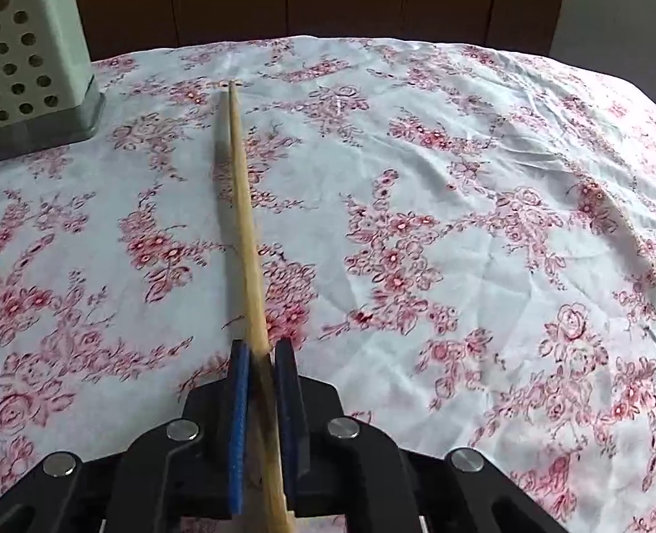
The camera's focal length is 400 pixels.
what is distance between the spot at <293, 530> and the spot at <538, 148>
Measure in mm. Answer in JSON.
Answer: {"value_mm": 244}
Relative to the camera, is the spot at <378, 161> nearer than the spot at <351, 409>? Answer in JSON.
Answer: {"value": false}
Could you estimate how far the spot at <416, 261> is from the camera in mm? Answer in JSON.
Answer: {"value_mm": 162}
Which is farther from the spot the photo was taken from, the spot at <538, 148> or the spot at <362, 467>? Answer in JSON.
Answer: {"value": "spot at <538, 148>"}
